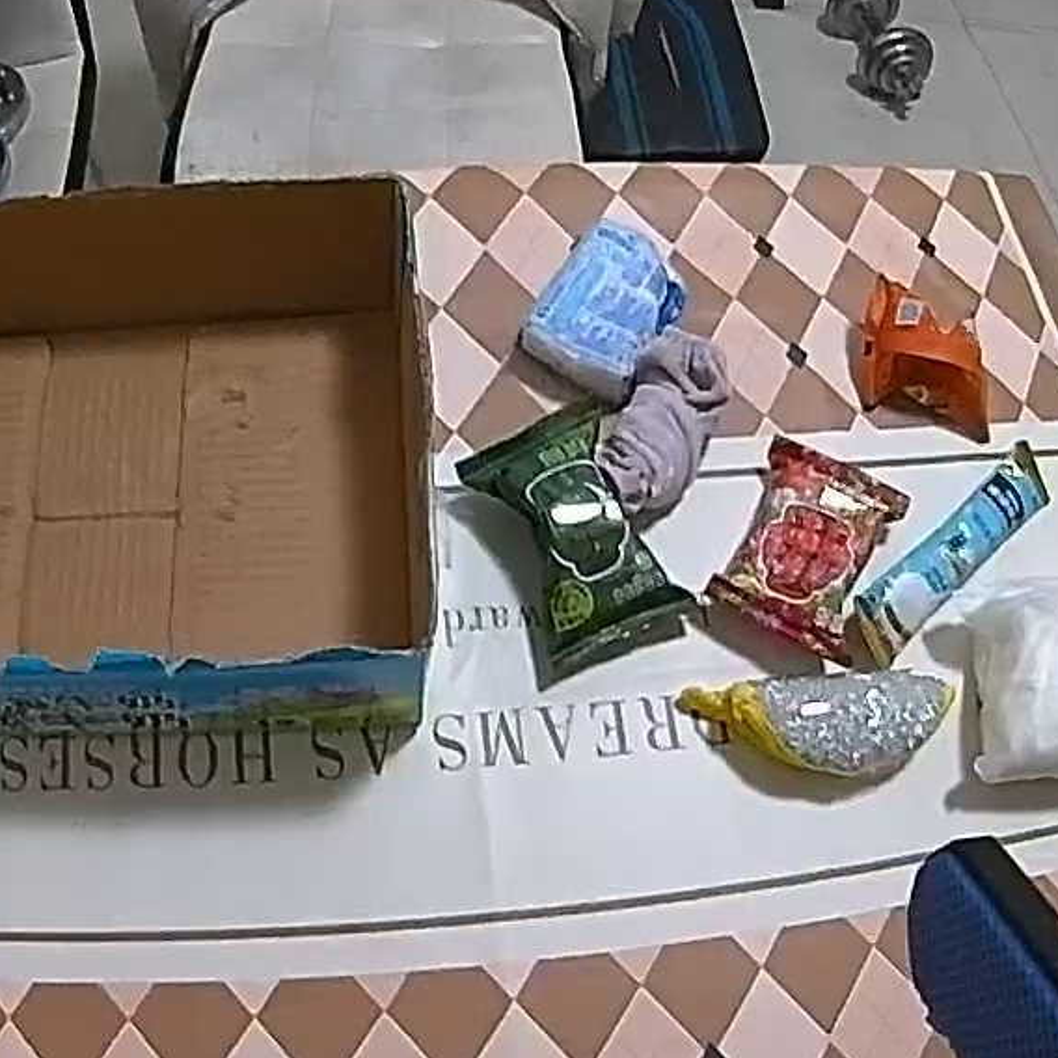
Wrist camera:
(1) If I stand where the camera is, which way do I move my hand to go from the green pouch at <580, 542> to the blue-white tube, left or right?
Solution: right
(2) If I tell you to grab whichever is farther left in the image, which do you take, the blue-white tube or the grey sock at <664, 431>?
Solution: the grey sock
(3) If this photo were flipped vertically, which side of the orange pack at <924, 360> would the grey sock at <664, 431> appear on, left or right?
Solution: left
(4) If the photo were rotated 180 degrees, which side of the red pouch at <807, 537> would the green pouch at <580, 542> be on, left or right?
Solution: right
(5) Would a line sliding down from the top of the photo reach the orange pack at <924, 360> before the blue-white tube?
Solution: yes
